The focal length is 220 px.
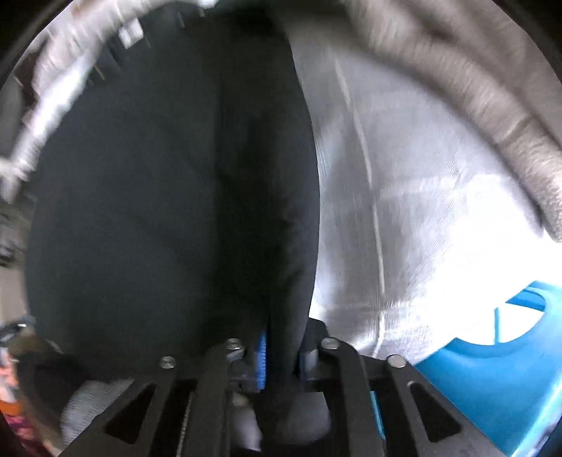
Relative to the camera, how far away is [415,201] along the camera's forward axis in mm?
118

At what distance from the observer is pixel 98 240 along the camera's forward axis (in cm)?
14.3

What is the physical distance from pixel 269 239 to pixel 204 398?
8.6cm

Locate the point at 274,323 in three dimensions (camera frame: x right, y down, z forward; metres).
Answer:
(-0.003, 0.037, 0.098)

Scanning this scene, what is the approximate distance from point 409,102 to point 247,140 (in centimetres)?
13.1

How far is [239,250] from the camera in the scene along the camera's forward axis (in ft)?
0.449

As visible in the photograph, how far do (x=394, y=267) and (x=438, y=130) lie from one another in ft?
0.354

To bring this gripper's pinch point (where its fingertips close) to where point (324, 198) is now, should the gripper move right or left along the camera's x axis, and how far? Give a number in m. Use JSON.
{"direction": "right", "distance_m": 0.028}

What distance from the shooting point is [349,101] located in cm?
13.4

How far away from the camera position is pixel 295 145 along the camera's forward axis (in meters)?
0.124

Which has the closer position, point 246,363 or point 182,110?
point 246,363

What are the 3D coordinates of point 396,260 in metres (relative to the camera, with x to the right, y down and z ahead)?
(0.074, 0.010, 0.125)

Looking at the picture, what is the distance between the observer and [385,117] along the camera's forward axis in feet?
0.409

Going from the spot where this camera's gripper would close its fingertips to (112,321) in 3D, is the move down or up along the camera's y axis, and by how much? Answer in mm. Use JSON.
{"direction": "down", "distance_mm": 27}

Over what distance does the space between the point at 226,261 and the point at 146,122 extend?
16.6 centimetres

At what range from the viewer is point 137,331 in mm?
134

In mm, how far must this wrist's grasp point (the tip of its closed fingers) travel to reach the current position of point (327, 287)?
33

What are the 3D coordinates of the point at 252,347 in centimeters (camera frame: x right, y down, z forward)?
(-1.2, 4.2, 8.1)

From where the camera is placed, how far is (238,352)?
0.251ft

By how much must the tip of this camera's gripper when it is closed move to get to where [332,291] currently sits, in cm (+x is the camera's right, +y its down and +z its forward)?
(3.3, -0.6, 1.0)

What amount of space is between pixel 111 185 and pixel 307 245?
0.611ft

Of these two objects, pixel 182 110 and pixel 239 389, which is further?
pixel 182 110

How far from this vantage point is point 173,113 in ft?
0.514

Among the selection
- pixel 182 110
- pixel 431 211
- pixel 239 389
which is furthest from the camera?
pixel 182 110

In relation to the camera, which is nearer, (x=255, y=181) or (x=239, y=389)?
(x=239, y=389)

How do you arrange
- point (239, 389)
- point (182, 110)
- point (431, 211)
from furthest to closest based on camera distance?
point (182, 110), point (431, 211), point (239, 389)

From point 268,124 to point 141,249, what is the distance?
0.135m
